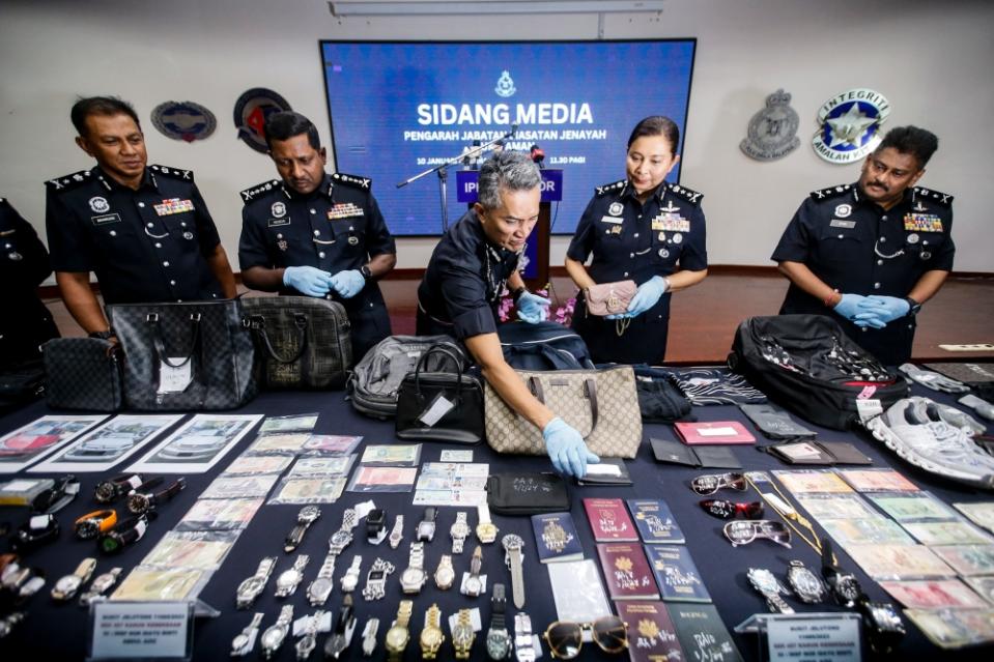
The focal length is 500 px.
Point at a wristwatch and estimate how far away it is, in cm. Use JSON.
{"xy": [515, 567], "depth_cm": 93.8}
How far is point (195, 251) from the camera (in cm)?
190.1
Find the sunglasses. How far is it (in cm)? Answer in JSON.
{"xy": [757, 530], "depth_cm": 100.7}
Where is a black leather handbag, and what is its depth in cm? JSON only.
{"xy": [185, 355], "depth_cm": 141.1}
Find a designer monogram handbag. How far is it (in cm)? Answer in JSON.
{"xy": [575, 407], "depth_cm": 125.5}
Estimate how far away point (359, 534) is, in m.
1.03
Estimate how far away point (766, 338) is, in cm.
157.5
